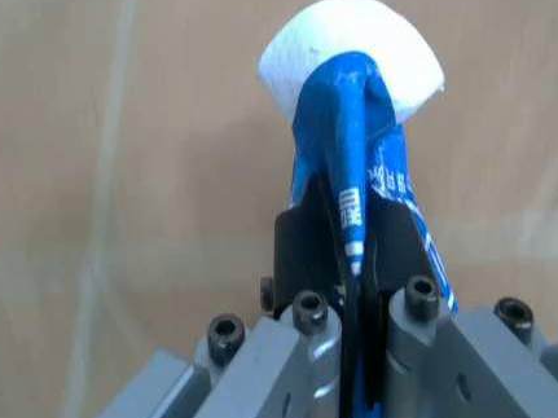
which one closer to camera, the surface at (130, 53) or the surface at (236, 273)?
surface at (236, 273)
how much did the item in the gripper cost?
Can't tell from the photo.
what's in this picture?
A gripper is pinching a crumpled blue and white item with some printing on it, over a brownish surface with faint pale lines.
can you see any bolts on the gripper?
Yes, there are several dark socket-head bolts on it.
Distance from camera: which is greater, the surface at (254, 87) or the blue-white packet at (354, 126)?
surface at (254, 87)
